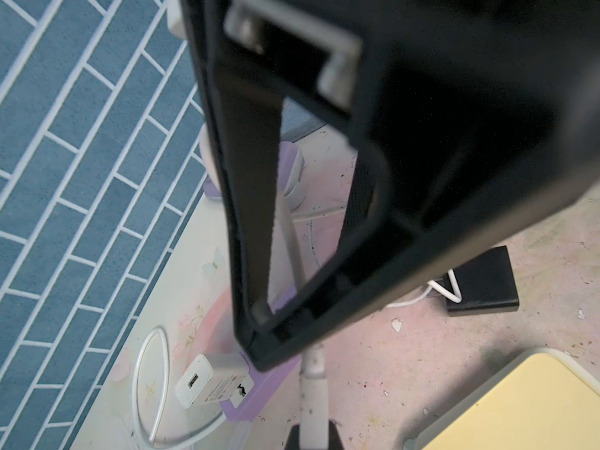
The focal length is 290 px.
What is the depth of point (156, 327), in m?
0.458
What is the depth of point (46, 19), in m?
0.320
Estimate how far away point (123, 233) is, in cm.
44.4
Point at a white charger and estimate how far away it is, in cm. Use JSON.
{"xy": [216, 379], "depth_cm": 27.0}
